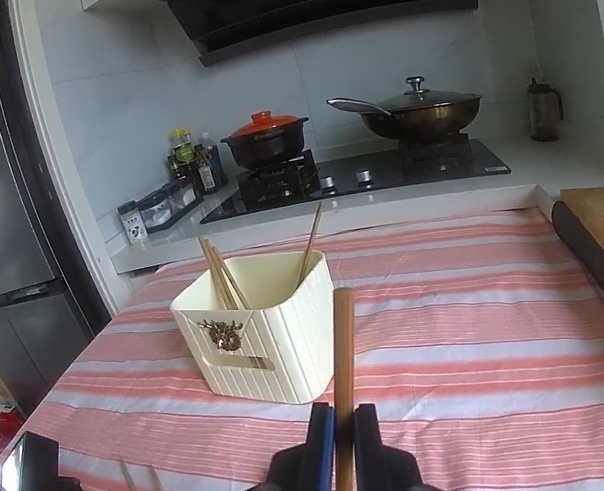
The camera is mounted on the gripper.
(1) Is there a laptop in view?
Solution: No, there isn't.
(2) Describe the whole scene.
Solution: This is a kitchen, with a striped pink and white cloth covering the surface in front and a cream box on it holding some thin wooden sticks. A dark gripper at the bottom edge is holding another wooden stick upright. Behind, a pot and a wok sit on a black hob, with bottles and jars along the counter.
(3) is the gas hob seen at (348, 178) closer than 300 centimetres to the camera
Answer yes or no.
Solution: yes
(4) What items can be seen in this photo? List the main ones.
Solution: Box, wooden sticks, striped cloth, pot, wok, hob, bottles, jars, gripper
